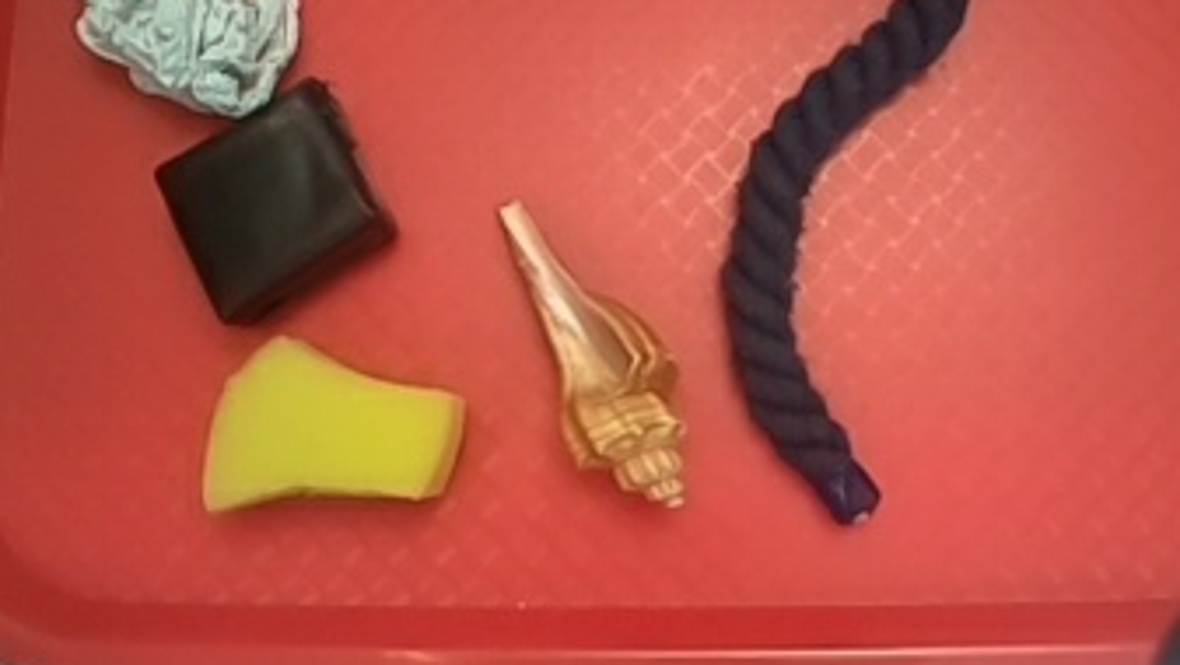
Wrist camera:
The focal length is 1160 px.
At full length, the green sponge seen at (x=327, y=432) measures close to 5.8 cm.
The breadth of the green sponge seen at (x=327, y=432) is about 3.2 cm.
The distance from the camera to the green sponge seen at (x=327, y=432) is 25.9 cm.
